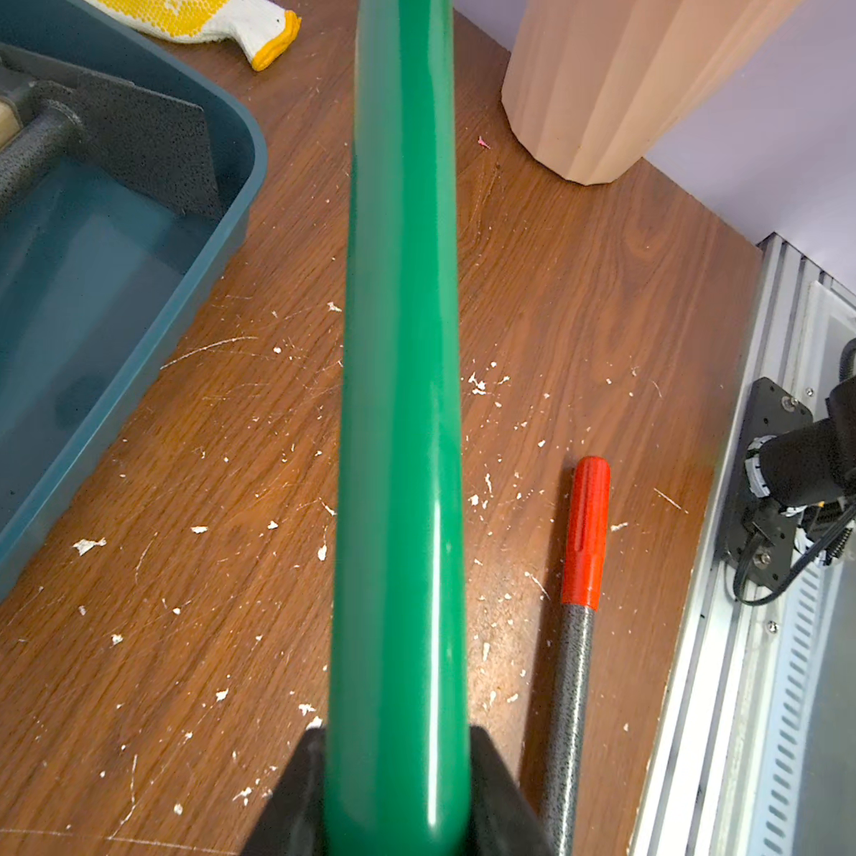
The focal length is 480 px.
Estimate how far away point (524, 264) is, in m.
0.440
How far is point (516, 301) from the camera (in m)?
0.424
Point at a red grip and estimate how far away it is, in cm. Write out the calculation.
Location: (586, 546)
Opposite edges: (581, 604), (594, 457)
Size in pixels = sqrt((594 - 581)^2 + (604 - 457)^2) = 148 px
Actual size: about 10.5 cm
Distance from the camera = focal length * actual size / size in pixels = 480 * 10.5 / 148 = 34.1 cm
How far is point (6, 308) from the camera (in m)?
0.301
